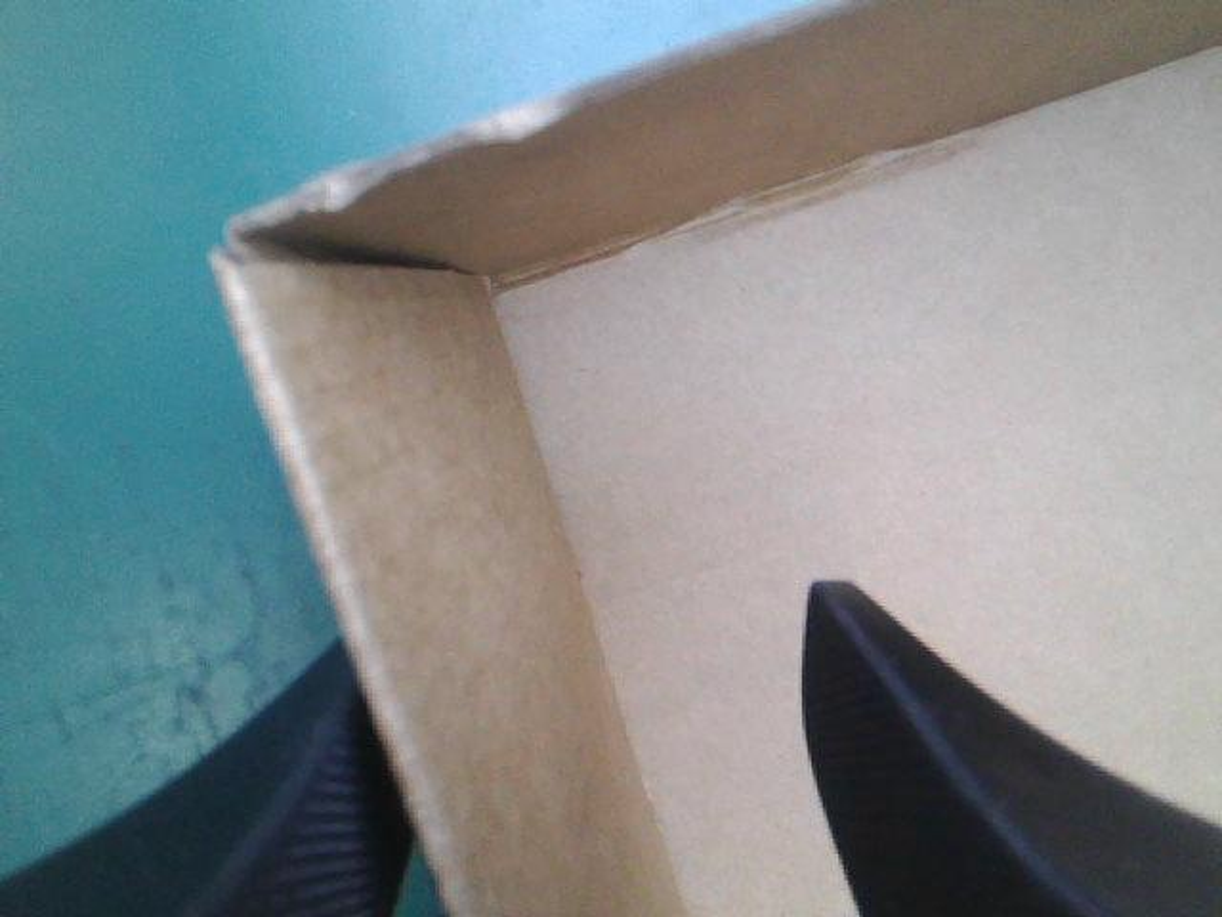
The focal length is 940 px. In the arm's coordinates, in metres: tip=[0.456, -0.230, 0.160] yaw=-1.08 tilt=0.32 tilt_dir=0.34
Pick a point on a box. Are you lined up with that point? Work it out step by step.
Box: at (842, 295)
Where the gripper would land: (593, 550)
Gap right in the image ≈ 0.052 m
Gap up in the image ≈ 0.050 m
Image right, in the arm's axes = (cos(yaw), sin(yaw)) = (cos(-1.08), sin(-1.08)) = (0.471, -0.882)
Image up, in the arm's axes = (-sin(yaw), cos(yaw)) = (0.882, 0.471)
Move = gap right × image right + gap up × image up = 0.052 × (0.471, -0.882) + 0.050 × (0.882, 0.471) = (0.069, -0.022) m
Target = tip + move = (0.456, -0.230) + (0.069, -0.022) = (0.525, -0.252) m
Length of the move = √(0.069² + (-0.022)²) = 0.072 m
Lined up (within 0.02 m)? 0.072 ≥ 0.02, so no
